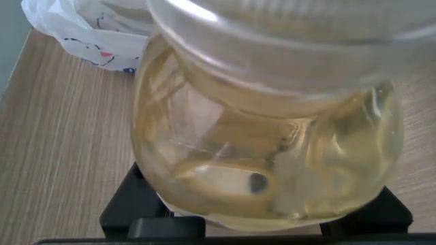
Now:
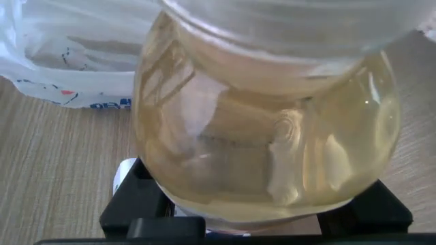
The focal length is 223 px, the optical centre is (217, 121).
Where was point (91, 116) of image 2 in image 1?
[123, 80]
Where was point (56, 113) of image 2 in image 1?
[93, 73]
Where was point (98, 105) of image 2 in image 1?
[131, 69]
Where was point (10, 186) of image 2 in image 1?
[58, 134]
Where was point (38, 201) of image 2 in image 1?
[82, 149]
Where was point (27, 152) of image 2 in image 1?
[70, 106]
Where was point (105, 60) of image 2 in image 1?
[135, 27]
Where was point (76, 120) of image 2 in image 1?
[110, 82]
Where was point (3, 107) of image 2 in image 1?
[47, 64]
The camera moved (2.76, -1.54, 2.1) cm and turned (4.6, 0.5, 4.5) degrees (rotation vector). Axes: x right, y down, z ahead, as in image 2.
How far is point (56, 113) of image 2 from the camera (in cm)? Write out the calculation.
In image 1: (93, 73)
Lens distortion: small
With the camera's turn undone = (93, 73) rotated by (-4.6, -0.5, -4.5) degrees = (89, 101)
Parallax in x = 89 - 56 = 33 px
Pixels from centre = 89 - 217 = -128 px
Depth = (focal length * move right - pixels from centre * move ahead) / parallax = (223 * 2.76 - (-128) * 2.1) / 33 = (615.48 - (-268.8)) / 33 = 884.28 / 33 = 26.8 cm
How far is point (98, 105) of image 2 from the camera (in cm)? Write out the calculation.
In image 1: (131, 69)
Lens distortion: small
With the camera's turn undone = (131, 69) rotated by (-4.6, -0.5, -4.5) degrees = (127, 94)
Parallax in x = 127 - 98 = 29 px
Pixels from centre = 127 - 217 = -90 px
Depth = (focal length * move right - pixels from centre * move ahead) / parallax = (223 * 2.76 - (-90) * 2.1) / 29 = (615.48 - (-189)) / 29 = 804.48 / 29 = 27.7 cm
